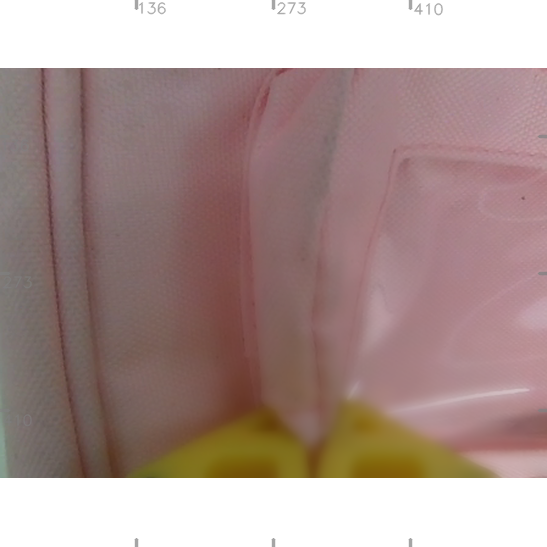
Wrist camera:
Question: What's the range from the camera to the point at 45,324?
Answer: about 3.3 inches

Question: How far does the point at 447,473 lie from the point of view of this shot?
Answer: about 2.6 inches

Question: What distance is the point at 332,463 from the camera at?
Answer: about 2.7 inches

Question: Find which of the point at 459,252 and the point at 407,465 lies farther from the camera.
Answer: the point at 459,252

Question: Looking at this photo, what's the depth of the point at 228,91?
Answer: about 3.3 inches

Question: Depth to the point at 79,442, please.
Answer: about 3.6 inches

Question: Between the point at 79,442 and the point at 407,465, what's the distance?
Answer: about 2.3 inches

